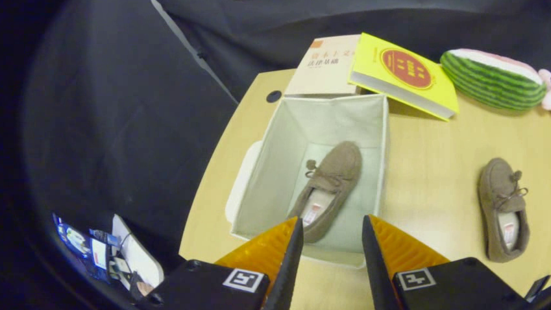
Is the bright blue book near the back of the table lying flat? The book lying near the back is bright yellow, not blue.
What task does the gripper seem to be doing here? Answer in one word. Tidying
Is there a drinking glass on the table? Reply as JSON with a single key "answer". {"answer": "no"}
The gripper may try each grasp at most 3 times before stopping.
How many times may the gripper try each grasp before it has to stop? It may try each grasp at most 3 times.
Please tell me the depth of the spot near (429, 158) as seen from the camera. Around 13.9 inches.
